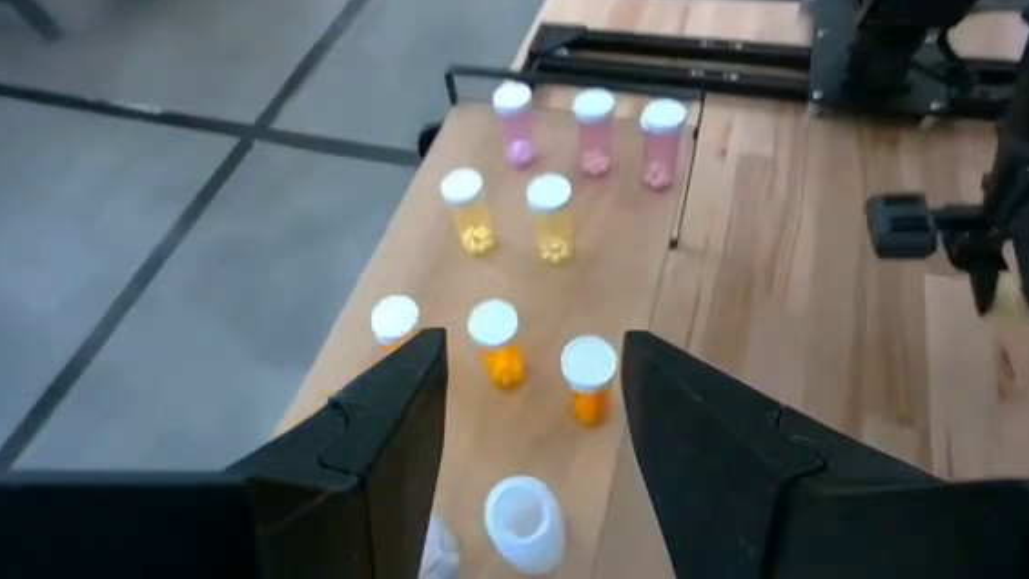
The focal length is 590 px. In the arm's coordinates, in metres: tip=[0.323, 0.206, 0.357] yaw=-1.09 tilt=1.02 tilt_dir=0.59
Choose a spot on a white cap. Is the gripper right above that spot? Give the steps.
White cap: pixel (587, 354)
Where the gripper would land: below the image
Gap right in the image ≈ 0.006 m
Gap up in the image ≈ 0.086 m
Image right, in the arm's axes = (cos(yaw), sin(yaw)) = (cos(-1.09), sin(-1.09)) = (0.462, -0.887)
Image up, in the arm's axes = (-sin(yaw), cos(yaw)) = (0.887, 0.462)
Move = gap right × image right + gap up × image up = 0.006 × (0.462, -0.887) + 0.086 × (0.887, 0.462) = (0.079, 0.034) m
Target = tip + move = (0.323, 0.206) + (0.079, 0.034) = (0.402, 0.240) m
Length of the move = √(0.079² + 0.034²) = 0.086 m
Lined up (within 0.02 m)? 0.086 ≥ 0.02, so no
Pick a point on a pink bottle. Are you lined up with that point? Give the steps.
Pink bottle: pixel (594, 99)
Where the gripper would land: below the image
Gap right in the image ≈ 0.029 m
Gap up in the image ≈ 0.271 m
Image right, in the arm's axes = (cos(yaw), sin(yaw)) = (cos(-1.09), sin(-1.09)) = (0.462, -0.887)
Image up, in the arm's axes = (-sin(yaw), cos(yaw)) = (0.887, 0.462)
Move = gap right × image right + gap up × image up = 0.029 × (0.462, -0.887) + 0.271 × (0.887, 0.462) = (0.254, 0.099) m
Target = tip + move = (0.323, 0.206) + (0.254, 0.099) = (0.577, 0.305) m
Length of the move = √(0.254² + 0.099²) = 0.273 m
Lined up (within 0.02 m)? 0.273 ≥ 0.02, so no
